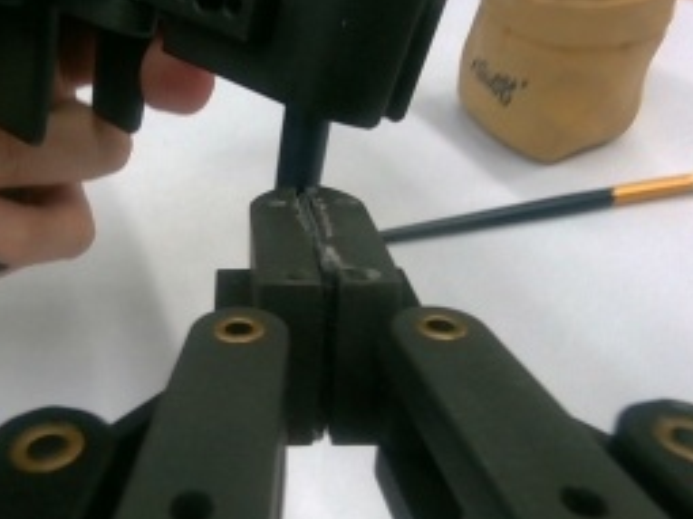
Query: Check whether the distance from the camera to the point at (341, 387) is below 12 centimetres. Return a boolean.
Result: true
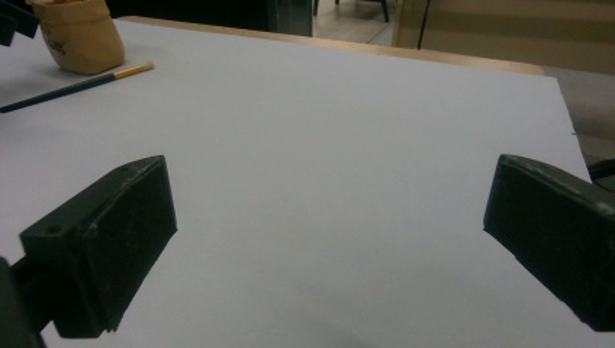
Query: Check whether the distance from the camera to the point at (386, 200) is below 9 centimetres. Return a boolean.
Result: false
